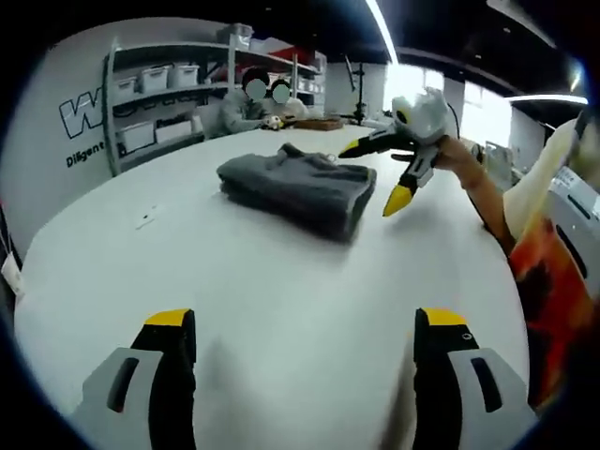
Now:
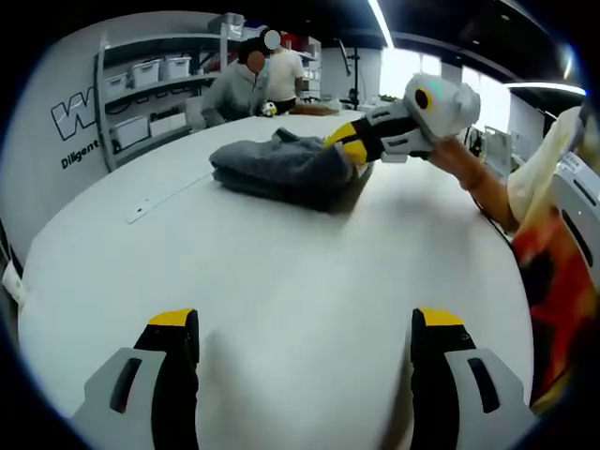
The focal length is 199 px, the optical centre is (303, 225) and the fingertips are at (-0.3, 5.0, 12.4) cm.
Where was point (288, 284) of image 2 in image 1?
[291, 294]
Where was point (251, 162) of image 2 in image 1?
[258, 176]
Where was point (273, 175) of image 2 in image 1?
[279, 190]
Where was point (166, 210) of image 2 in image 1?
[172, 219]
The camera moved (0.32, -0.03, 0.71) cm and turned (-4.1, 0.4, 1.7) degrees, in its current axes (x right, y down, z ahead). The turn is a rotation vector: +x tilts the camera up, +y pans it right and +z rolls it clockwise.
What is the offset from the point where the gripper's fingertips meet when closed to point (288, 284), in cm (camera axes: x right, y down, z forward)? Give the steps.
Match in image 1: (291, 294)
Lens distortion: small
Corrected for the turn = (291, 294) rotated by (4.1, -0.4, -1.7) degrees = (292, 279)
Parallax in y = 279 − 284 = -5 px, too small to triangulate
Depth by eye ≈ 16.7 cm
Right of the camera ≈ -1.4 cm
Down from the camera ≈ 5.2 cm
From the fingertips = (right, down, depth) − fingertips = (-1.4, 5.2, 16.7) − (-0.3, 5.0, 12.4) = (-1.1, 0.2, 4.3) cm
Between the fingers? no
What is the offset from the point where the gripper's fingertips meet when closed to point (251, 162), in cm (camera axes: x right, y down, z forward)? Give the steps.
Match in image 1: (258, 176)
Lens distortion: small
Corrected for the turn = (258, 176) rotated by (4.1, -0.4, -1.7) degrees = (254, 162)
Parallax in x = 254 − 251 = 3 px, too small to triangulate
Depth by eye ≈ 27.6 cm
Right of the camera ≈ -7.7 cm
Down from the camera ≈ -9.2 cm
From the fingertips = (right, down, depth) − fingertips = (-7.7, -9.2, 27.6) − (-0.3, 5.0, 12.4) = (-7.4, -14.2, 15.2) cm
Between the fingers? no
